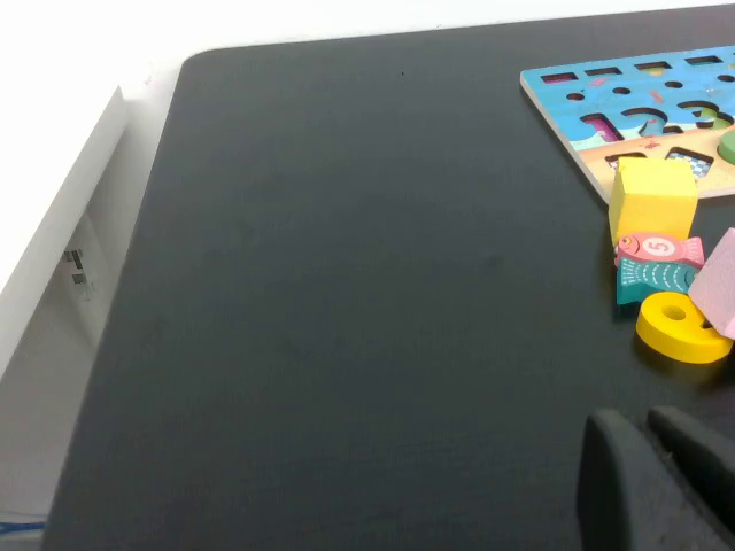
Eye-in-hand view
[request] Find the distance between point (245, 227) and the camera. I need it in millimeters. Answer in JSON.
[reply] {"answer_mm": 407}
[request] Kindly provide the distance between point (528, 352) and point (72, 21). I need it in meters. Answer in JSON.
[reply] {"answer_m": 0.502}
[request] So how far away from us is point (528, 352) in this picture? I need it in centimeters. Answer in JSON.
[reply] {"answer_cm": 31.6}
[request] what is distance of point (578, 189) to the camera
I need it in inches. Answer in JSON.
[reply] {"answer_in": 16.6}
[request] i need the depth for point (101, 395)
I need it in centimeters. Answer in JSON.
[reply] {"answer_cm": 31.2}
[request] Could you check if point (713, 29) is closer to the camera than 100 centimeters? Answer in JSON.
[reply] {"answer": true}
